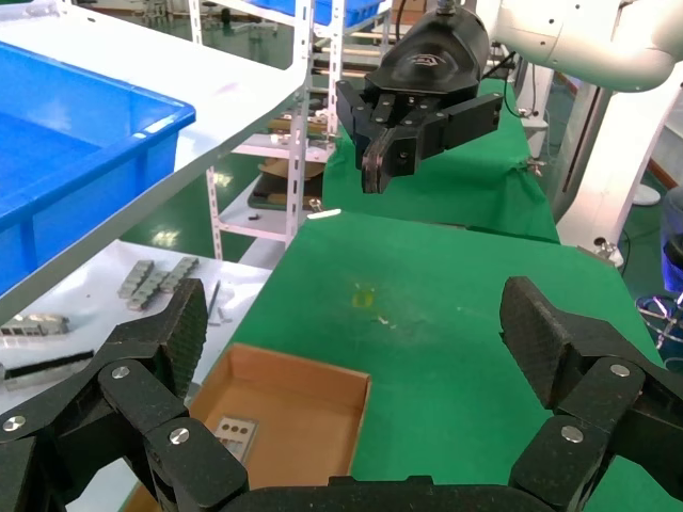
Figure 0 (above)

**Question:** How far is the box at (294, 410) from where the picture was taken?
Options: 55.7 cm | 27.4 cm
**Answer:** 55.7 cm

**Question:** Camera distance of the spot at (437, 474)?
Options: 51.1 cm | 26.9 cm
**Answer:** 51.1 cm

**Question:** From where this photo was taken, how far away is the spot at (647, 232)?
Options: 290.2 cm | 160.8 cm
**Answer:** 290.2 cm

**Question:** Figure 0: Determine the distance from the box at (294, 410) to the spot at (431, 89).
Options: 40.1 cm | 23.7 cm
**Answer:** 40.1 cm

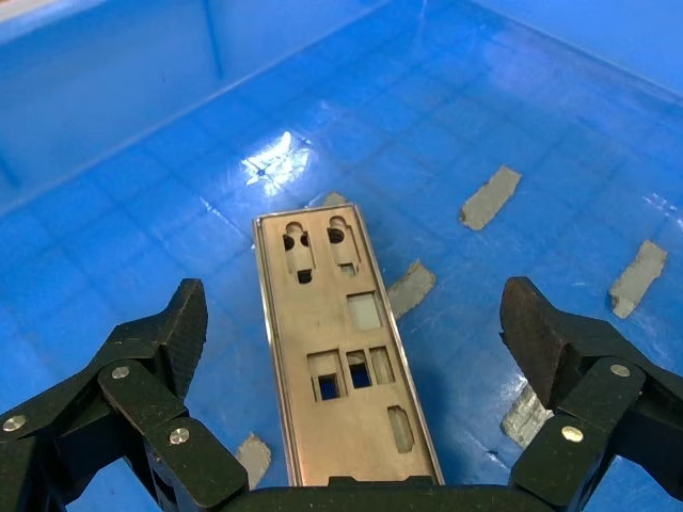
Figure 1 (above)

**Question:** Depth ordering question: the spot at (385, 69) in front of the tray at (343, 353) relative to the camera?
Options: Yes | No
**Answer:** No

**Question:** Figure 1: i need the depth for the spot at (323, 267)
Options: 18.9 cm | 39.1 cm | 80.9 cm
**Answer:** 18.9 cm

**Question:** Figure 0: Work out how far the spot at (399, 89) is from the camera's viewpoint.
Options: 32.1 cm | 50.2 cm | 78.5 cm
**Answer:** 32.1 cm

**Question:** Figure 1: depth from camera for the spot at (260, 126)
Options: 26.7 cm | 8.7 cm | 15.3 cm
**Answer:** 26.7 cm

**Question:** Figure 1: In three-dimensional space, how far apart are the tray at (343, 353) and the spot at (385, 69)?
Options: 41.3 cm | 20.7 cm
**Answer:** 20.7 cm

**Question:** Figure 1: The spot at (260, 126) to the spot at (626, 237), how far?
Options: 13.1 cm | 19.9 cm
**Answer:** 19.9 cm

